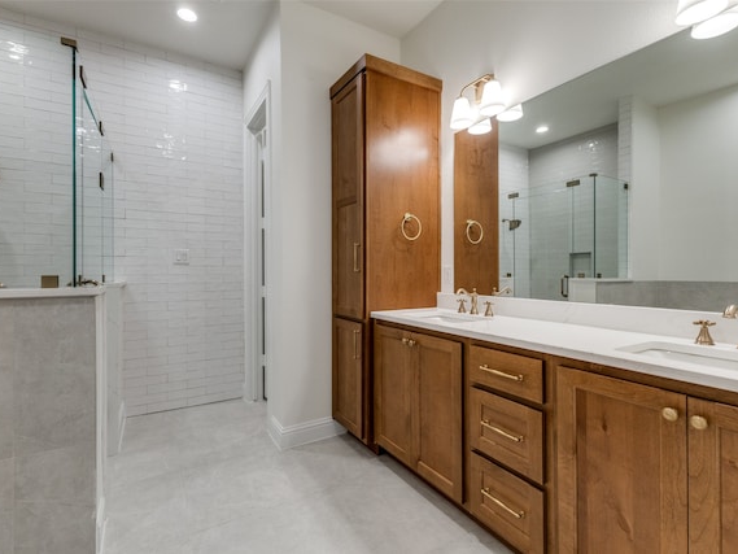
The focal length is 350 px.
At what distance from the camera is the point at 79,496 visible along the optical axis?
4.04 ft

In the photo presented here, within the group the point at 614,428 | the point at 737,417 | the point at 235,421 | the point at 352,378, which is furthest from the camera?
the point at 235,421

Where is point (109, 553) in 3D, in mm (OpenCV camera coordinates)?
(-1053, 1119, 1378)

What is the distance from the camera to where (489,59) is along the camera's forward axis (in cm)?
214

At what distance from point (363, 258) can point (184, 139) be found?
80.4 inches

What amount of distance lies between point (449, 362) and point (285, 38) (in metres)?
2.25

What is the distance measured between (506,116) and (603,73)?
1.70ft

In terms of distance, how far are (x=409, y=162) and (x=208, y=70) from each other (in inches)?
83.7

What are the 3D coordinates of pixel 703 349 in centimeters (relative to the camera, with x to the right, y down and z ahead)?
(109, 24, 119)

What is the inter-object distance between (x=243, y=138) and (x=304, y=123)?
1100mm

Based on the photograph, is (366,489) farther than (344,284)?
No

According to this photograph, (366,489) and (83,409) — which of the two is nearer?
(83,409)

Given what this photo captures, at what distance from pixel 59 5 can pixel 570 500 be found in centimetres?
400

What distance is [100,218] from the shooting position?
2210mm

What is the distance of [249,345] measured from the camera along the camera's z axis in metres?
3.08

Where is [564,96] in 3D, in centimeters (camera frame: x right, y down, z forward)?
(98, -91, 181)

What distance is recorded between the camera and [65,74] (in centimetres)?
154

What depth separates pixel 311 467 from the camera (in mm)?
2031

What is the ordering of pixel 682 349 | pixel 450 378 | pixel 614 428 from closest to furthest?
pixel 614 428 < pixel 682 349 < pixel 450 378

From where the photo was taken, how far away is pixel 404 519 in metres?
1.61

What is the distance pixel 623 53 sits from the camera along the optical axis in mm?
1565

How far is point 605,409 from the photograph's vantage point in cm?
106

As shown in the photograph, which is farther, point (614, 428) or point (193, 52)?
point (193, 52)
